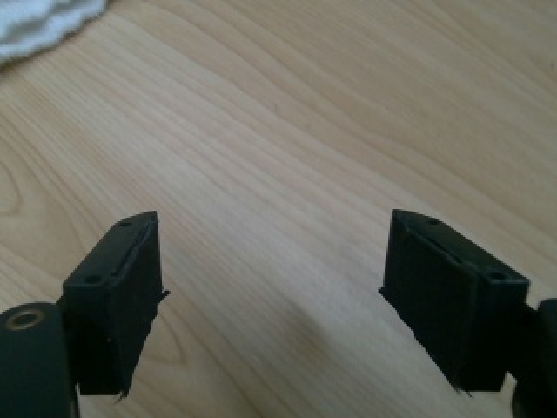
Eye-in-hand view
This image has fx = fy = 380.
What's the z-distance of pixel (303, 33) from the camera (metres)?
0.195m
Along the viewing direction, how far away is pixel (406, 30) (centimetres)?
21.3cm
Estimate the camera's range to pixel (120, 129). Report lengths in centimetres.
14.7cm
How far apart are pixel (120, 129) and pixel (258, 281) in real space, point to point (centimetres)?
8.1cm
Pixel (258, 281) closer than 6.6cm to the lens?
no
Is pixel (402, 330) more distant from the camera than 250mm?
no
